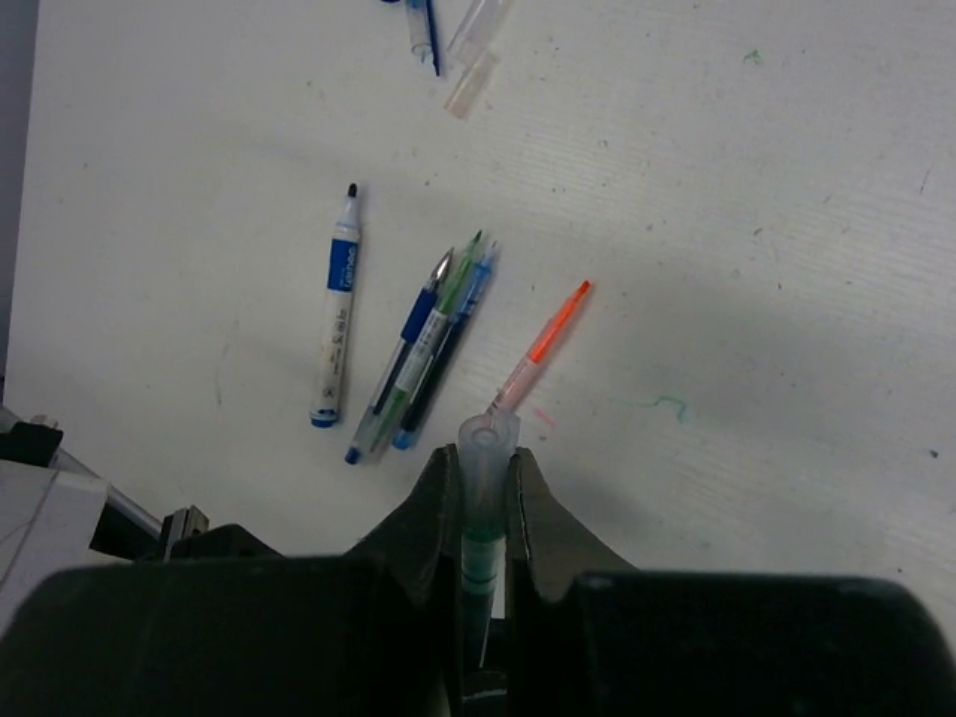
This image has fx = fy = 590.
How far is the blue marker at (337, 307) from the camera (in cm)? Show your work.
True size ~ 13.8 cm
Endpoints: (323, 428), (352, 183)
Size in pixels = sqrt((352 - 323)**2 + (428 - 183)**2) = 247 px
Depth = focal length * true size / size in pixels = 590 * 13.8 / 247 = 33.0 cm
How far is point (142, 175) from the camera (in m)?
0.408
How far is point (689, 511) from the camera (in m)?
0.264
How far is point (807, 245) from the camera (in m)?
0.233
